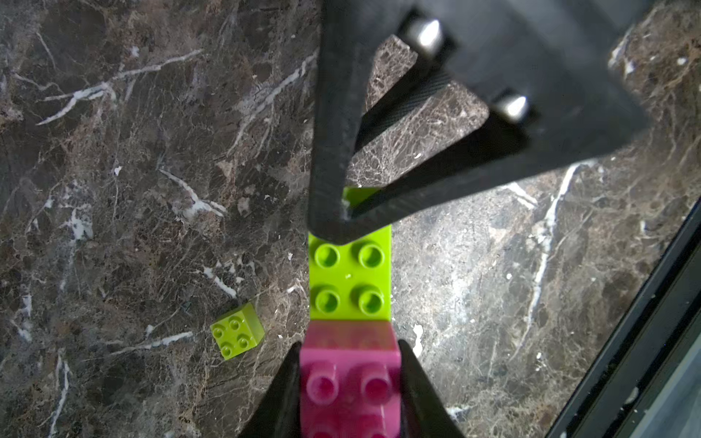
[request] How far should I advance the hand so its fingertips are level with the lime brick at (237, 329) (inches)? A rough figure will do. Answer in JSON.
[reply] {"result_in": 3}
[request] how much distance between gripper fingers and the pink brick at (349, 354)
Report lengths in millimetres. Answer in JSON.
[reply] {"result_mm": 20}
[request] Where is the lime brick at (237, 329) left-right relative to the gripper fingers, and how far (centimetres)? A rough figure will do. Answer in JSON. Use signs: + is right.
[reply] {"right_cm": -9}
